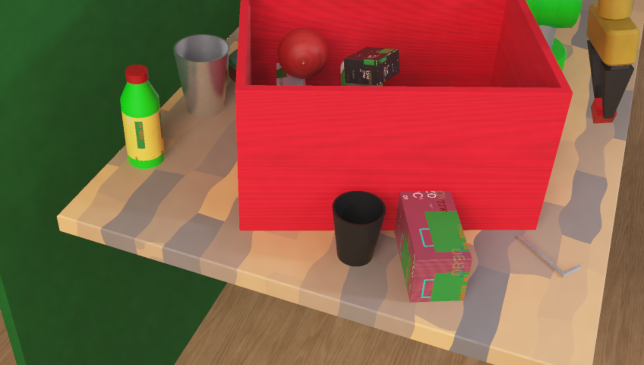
Find the distance between the box near [371, 65] and the camera. (in metres) Just the number. Answer: 1.07
Find the distance between the cup near [203, 75] and the camera. (in metres) Just the number. Answer: 1.25
Find the distance between the bottle near [142, 119] and the camera. (in metres) Just the number. Answer: 1.15
Find the distance between the spot at pixel [560, 49] and the camera. (in metres) Just the number. Answer: 1.45
Find the distance between the spot at pixel [633, 153] and the camera. (in metres) Just the number. Answer: 2.73
